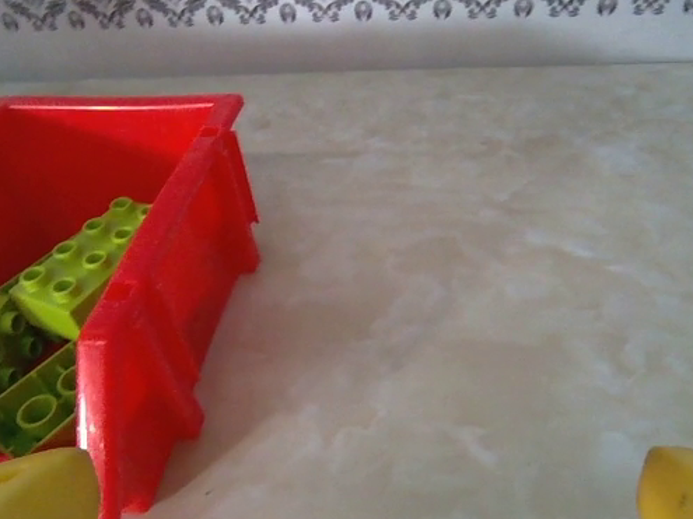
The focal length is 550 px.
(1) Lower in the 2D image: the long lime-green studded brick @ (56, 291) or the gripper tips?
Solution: In the 2D image, the gripper tips appear lower than the long lime-green studded brick @ (56, 291).
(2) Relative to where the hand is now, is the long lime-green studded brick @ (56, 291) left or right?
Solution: Hmm, left.
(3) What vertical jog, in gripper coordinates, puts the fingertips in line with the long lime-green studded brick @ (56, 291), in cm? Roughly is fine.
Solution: It's 2 centimetres down.
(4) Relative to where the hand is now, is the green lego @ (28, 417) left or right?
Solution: Hmm, left.
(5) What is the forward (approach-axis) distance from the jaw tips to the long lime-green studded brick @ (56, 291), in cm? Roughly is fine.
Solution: 11 centimetres.
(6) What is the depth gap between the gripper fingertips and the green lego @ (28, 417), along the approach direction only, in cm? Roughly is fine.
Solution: Roughly 8 centimetres ahead of the tips.
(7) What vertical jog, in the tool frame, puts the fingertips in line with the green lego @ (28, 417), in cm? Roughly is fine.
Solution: The gripper should go 6 centimetres down.
